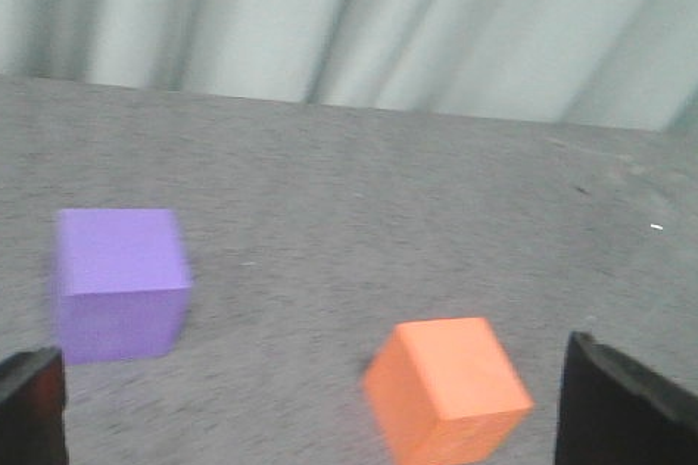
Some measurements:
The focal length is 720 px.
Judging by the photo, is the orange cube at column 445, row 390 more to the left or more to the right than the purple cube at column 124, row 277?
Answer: Right
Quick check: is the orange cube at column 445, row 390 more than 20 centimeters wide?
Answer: No
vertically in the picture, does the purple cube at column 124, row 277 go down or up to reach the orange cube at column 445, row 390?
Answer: Down
